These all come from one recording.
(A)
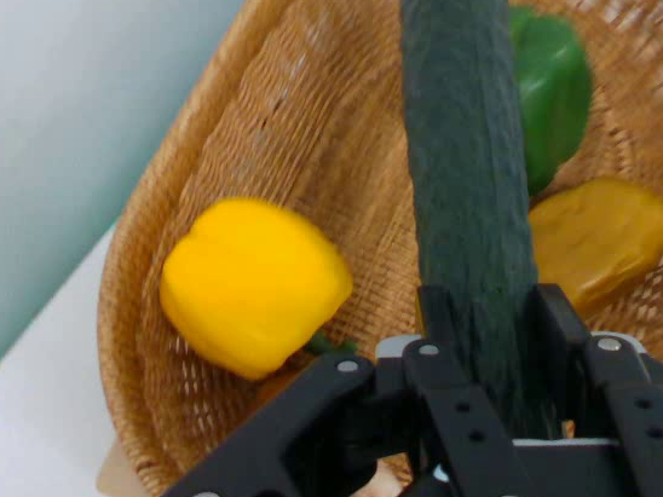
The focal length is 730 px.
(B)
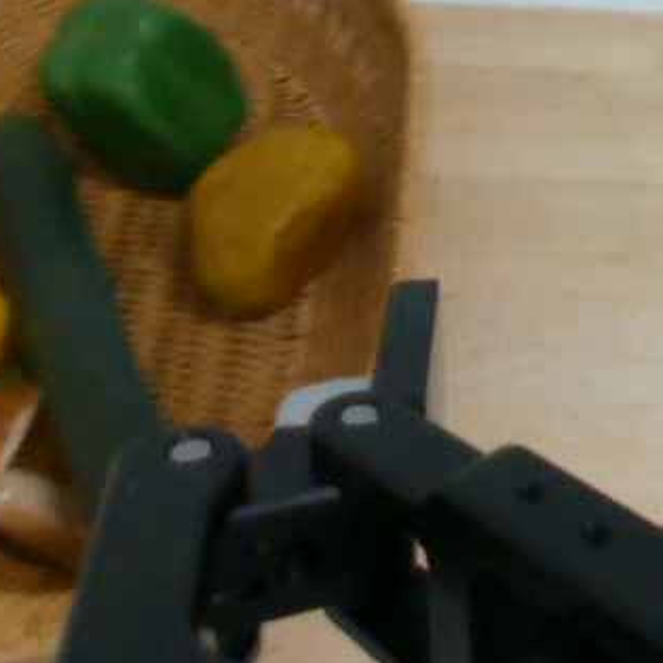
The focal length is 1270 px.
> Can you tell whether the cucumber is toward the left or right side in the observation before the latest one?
right
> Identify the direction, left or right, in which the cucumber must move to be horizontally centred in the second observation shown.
right
